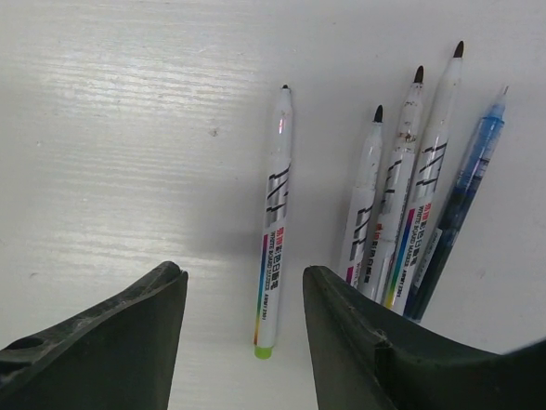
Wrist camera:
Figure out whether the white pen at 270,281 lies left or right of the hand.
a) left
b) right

b)

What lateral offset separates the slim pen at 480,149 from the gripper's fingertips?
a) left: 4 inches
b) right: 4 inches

b)

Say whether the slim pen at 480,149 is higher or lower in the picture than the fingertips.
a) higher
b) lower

a)

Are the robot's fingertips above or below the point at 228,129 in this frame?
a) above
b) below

b)

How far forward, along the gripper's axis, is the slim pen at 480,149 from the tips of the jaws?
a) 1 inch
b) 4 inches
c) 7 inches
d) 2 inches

d)

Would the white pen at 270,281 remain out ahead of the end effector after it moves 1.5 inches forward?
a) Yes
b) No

b)

